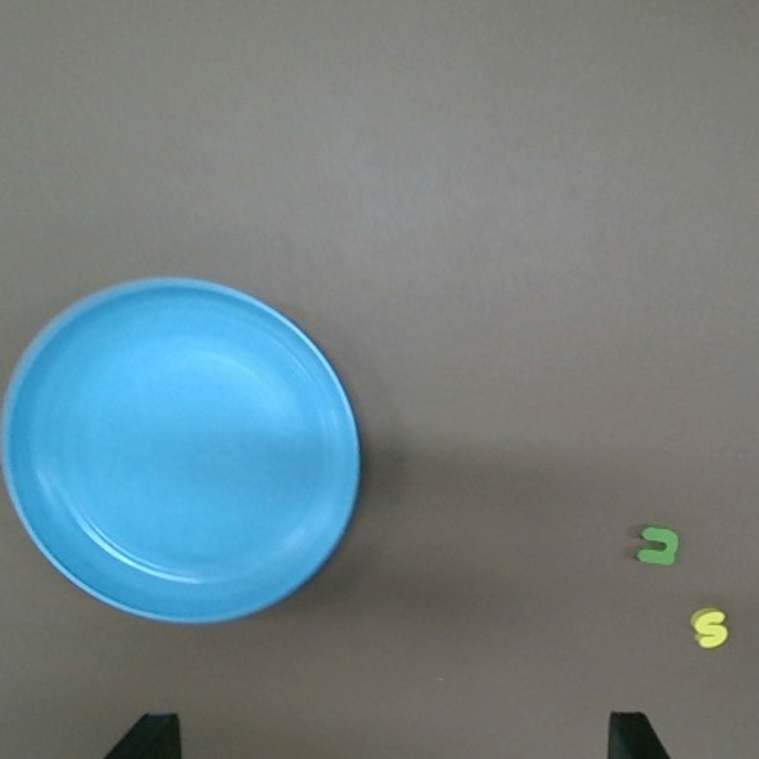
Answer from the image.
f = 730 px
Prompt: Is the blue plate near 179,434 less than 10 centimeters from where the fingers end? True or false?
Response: false

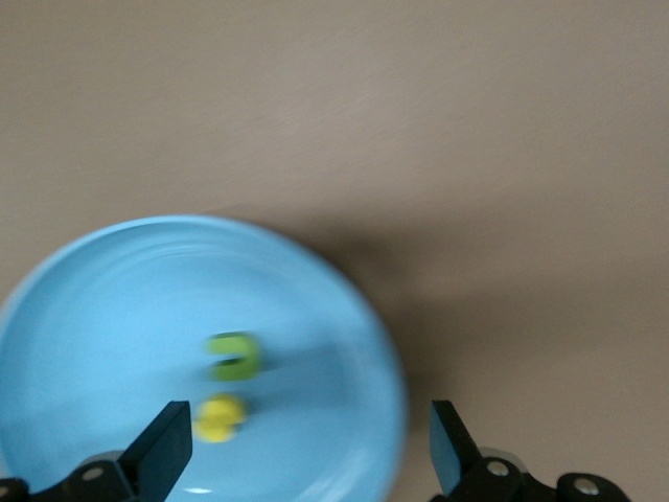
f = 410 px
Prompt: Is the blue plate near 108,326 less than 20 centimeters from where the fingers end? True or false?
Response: true

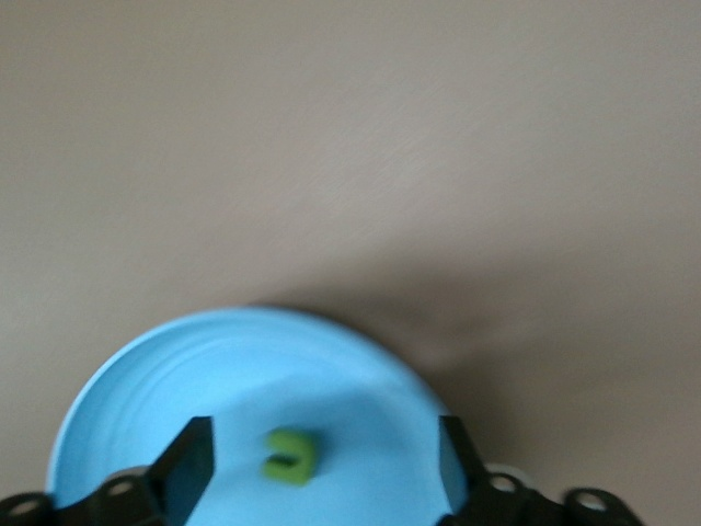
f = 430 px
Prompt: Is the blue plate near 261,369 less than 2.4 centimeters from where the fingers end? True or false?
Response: false

